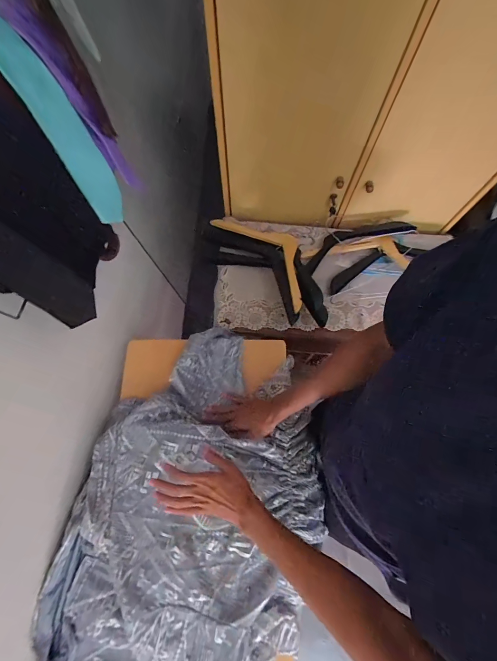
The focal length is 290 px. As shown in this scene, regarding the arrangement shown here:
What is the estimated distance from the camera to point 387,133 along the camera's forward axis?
2.318ft

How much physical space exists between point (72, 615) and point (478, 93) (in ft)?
4.161

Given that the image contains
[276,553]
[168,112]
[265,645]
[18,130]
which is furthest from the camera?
[168,112]

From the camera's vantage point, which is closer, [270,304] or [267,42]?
[267,42]

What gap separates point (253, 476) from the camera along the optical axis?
0.560 metres

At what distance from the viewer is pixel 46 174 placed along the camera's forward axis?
1.329 ft

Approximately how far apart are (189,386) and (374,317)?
0.554 meters

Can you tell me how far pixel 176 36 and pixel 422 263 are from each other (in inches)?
26.28

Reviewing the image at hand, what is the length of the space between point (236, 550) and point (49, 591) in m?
0.320

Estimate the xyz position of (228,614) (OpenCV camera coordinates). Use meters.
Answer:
(-0.033, 0.490, 0.497)

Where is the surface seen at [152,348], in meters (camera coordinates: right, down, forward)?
(-0.228, 0.044, 0.706)

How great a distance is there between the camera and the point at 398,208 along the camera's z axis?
0.893 metres

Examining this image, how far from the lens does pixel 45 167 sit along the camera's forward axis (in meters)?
0.401

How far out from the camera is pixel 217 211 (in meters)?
0.974

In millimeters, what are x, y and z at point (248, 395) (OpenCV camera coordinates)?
(2, 151, 676)

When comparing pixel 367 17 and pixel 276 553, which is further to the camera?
pixel 367 17

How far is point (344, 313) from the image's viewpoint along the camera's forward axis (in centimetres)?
85.2

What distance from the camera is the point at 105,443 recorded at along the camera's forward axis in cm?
60.7

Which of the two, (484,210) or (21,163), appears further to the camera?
(484,210)

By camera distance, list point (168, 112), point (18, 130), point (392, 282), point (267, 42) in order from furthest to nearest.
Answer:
point (392, 282) → point (168, 112) → point (267, 42) → point (18, 130)

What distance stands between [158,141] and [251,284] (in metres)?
0.453

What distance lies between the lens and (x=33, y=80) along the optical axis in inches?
14.09

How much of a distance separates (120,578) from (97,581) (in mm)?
55
